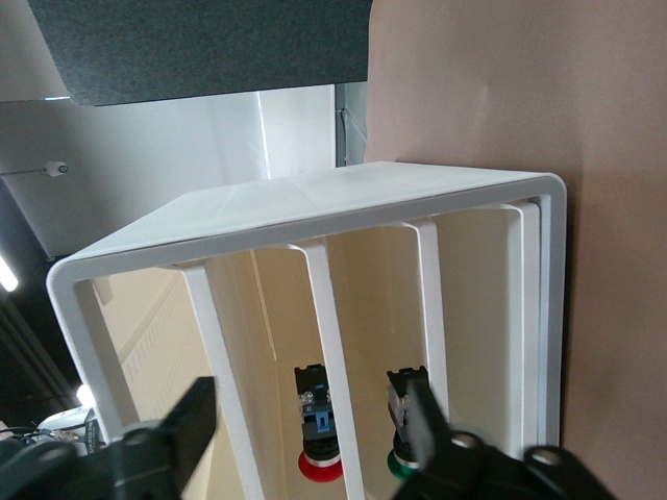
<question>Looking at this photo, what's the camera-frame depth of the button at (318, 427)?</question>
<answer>Looks like 10.9 inches.</answer>
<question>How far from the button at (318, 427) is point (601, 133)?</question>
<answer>9.8 inches</answer>
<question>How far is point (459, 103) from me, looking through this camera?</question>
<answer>The depth is 14.4 inches.</answer>
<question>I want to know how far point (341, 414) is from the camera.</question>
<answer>I'd estimate 10.0 inches.</answer>
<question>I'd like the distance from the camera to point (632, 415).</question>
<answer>Approximately 9.0 inches.</answer>
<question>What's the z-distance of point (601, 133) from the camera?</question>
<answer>8.7 inches, roughly.</answer>
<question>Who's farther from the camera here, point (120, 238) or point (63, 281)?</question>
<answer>My answer is point (120, 238).</answer>
